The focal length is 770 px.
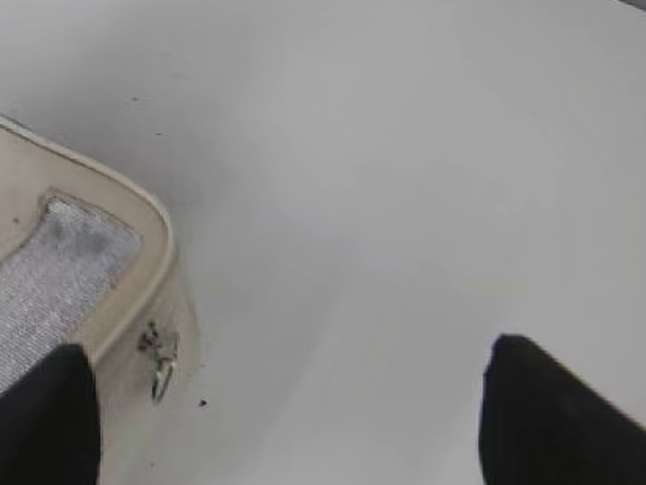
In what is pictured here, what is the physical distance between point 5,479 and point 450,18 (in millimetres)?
438

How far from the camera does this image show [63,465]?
103mm

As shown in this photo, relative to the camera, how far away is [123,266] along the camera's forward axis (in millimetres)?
264

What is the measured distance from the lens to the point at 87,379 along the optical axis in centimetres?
11.3

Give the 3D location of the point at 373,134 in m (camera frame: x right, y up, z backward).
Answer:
(0.029, 0.062, -0.441)

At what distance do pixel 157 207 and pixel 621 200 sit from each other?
0.27 m

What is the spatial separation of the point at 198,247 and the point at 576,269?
0.20 m

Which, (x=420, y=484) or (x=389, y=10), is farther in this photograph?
(x=389, y=10)

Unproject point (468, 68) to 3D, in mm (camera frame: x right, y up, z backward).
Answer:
(86, 103, -461)

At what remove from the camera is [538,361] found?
4.26 inches

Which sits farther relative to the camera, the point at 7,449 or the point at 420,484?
the point at 420,484

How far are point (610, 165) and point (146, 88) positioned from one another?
268 millimetres

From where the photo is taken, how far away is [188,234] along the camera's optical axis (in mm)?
412

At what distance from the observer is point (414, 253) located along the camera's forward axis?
0.41 meters

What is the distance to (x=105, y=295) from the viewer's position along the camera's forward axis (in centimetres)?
25.8

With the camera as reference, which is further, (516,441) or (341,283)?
(341,283)

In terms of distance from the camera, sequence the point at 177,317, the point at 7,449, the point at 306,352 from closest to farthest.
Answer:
the point at 7,449 < the point at 177,317 < the point at 306,352

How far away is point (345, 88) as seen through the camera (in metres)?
0.45

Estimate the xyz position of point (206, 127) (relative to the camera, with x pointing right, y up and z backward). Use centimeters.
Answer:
(-6.7, 6.6, -43.8)

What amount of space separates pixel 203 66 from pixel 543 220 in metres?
0.21

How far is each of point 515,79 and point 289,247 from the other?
17.1cm

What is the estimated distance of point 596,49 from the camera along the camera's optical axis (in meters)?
0.47

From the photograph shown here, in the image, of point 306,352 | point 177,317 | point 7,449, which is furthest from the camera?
point 306,352
